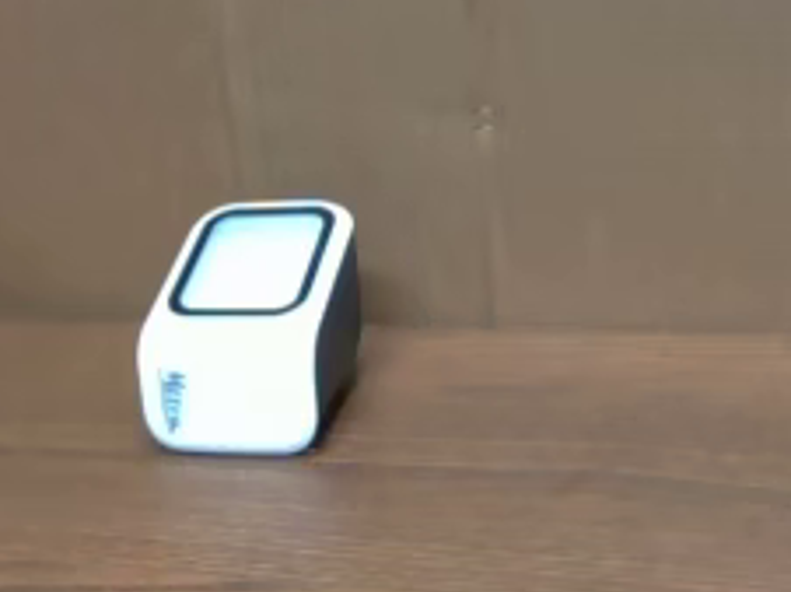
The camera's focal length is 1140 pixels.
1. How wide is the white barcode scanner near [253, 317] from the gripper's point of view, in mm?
It's about 106 mm across.
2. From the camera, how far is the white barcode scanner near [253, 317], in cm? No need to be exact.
Depth: 54 cm.
